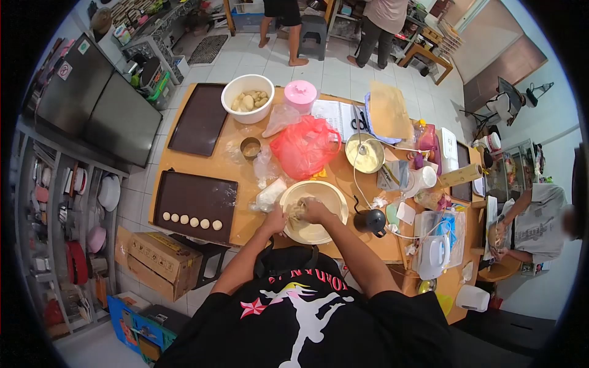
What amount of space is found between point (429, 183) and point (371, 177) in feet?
0.83

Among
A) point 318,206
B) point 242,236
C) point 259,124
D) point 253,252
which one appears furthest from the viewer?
point 259,124

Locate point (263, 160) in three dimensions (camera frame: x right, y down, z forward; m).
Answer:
(-0.127, -0.108, 0.663)

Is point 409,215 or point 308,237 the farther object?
point 409,215

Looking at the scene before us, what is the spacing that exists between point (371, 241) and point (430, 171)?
0.39 m

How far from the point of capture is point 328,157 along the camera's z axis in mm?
689

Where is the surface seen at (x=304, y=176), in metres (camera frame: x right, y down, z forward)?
(0.020, -0.055, 0.702)

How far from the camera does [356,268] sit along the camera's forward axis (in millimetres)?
413

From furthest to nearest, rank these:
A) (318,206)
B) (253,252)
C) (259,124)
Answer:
1. (259,124)
2. (318,206)
3. (253,252)

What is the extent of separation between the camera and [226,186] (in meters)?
0.70

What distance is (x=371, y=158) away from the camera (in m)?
0.73

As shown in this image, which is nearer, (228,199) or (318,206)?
(318,206)

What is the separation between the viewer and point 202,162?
71.0 centimetres

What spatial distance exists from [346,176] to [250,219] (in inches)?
16.26

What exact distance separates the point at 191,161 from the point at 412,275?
110.5 cm

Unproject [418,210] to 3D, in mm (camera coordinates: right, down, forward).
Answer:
(561, 90, 752)

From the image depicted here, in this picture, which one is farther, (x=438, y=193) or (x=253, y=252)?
(x=438, y=193)

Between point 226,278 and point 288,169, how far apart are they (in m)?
0.43

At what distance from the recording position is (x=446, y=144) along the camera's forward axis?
0.73 metres

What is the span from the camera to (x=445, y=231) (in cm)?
62.6

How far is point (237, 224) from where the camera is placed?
26.52 inches

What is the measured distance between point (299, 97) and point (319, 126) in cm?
14.5

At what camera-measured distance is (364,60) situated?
64.18 inches
